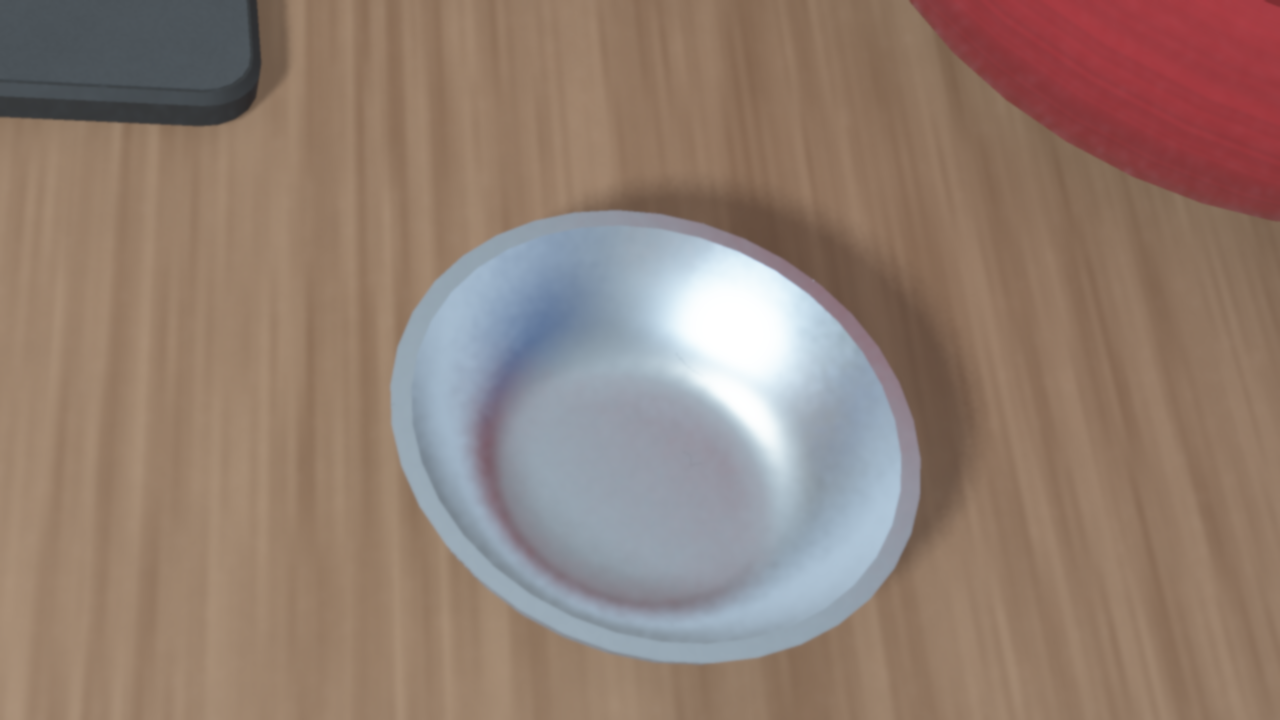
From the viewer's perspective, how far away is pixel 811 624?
1.109ft

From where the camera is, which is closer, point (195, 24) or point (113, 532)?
point (113, 532)

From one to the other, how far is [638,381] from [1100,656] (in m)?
0.08

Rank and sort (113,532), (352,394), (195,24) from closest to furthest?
(113,532) < (352,394) < (195,24)

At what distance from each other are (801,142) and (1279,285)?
3.49 inches

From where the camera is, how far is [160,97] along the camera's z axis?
38.4 cm

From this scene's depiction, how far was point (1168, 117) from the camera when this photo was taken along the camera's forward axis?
1.207ft

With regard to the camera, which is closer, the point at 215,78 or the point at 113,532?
the point at 113,532

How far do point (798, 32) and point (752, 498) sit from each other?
0.348 feet

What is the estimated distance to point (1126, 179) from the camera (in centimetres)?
43.5

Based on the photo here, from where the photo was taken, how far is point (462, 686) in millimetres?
343

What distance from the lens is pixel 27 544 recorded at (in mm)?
340

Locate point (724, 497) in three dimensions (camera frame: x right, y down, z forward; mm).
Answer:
(13, 21, 368)

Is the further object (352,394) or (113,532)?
(352,394)

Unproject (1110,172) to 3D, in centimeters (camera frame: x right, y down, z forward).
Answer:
(8.4, -3.4, 43.5)

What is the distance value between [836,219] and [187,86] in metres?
0.11

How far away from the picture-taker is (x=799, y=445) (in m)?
0.37

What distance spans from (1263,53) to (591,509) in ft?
0.39

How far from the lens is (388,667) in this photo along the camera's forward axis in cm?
34.2

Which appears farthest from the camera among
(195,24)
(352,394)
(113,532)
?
(195,24)

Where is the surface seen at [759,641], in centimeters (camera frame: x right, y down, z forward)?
(1.6, 3.9, 33.4)

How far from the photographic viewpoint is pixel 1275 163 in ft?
1.21
